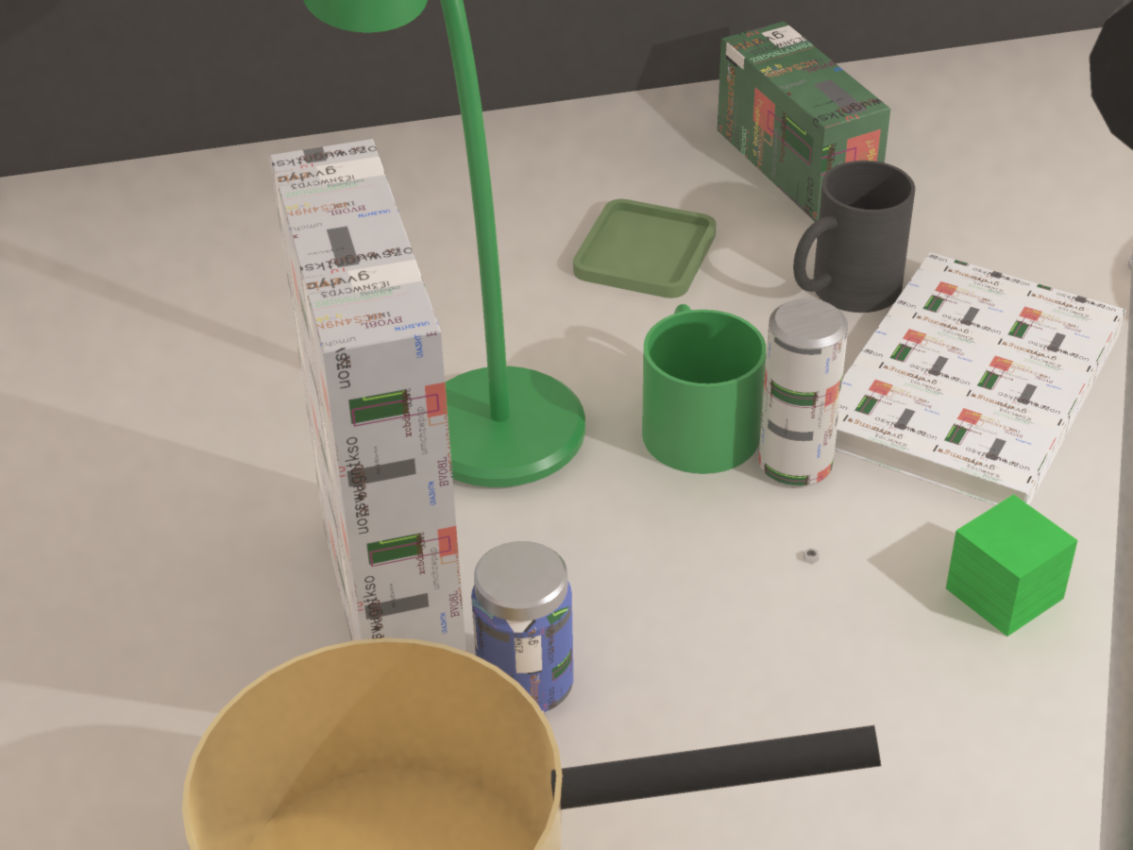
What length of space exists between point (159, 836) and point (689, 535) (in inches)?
16.10

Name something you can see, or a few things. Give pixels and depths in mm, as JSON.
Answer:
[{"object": "box", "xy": [795, 111], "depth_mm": 1501}, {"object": "can", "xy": [802, 391], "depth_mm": 1222}]

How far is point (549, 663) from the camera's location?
3.610ft

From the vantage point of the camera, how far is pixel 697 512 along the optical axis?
126.8 cm

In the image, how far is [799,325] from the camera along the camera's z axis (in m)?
1.209

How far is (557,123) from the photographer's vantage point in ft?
5.429

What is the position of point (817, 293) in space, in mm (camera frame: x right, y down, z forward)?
(202, -106, 1453)

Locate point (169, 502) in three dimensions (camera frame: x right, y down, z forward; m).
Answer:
(-0.282, 0.055, 1.284)

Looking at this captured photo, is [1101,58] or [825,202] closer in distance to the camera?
[1101,58]

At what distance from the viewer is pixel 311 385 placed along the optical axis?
1.085 m

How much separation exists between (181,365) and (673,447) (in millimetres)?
396

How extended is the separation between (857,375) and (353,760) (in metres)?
0.492

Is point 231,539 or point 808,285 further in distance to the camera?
point 808,285

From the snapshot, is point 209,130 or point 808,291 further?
point 209,130

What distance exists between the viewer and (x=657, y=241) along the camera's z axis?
1.508m

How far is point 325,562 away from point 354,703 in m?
0.197

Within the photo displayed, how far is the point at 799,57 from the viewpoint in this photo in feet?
5.088

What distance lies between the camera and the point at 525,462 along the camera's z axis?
50.54 inches
